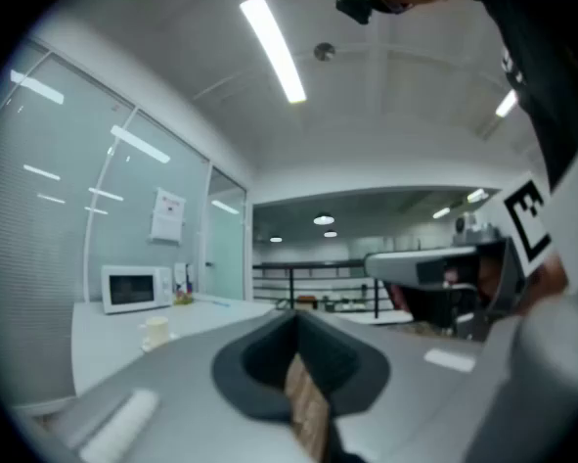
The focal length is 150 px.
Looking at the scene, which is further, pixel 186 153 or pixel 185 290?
pixel 186 153

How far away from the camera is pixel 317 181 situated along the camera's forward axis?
2.343 meters

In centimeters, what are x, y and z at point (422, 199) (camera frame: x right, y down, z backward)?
(532.5, -135.8, -459.6)

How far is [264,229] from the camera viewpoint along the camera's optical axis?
6.358 m

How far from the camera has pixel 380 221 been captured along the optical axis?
508.4cm

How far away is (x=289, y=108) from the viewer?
2.151 meters

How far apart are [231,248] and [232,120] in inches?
87.96

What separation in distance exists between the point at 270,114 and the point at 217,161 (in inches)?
53.09

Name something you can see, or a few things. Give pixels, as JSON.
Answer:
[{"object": "cup", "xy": [156, 330]}]

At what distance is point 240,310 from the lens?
2.649 ft

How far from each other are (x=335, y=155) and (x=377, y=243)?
4.033 meters

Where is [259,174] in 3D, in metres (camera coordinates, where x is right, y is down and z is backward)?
(-0.581, -1.123, -2.807)

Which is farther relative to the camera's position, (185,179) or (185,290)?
(185,179)

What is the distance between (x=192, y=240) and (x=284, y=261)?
4747 millimetres

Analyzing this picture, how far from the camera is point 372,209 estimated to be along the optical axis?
5265 mm

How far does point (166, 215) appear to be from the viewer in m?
1.179

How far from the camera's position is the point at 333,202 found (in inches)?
221.07

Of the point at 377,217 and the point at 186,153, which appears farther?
the point at 377,217
